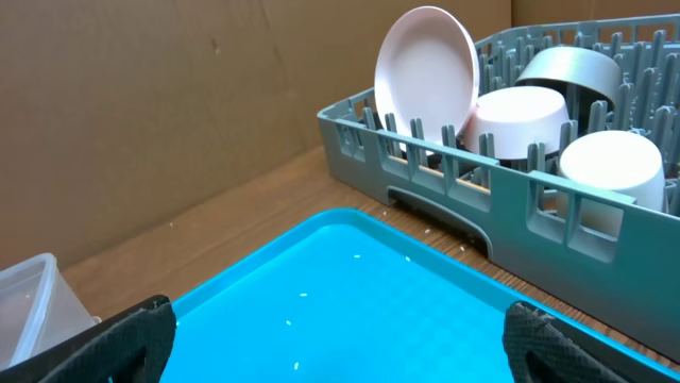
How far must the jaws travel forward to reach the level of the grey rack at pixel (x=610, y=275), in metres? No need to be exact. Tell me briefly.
0.12 metres from the fingertips.
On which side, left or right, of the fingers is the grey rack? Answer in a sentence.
I'm going with right.
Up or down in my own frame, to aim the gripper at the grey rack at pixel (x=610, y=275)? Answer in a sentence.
It's down.
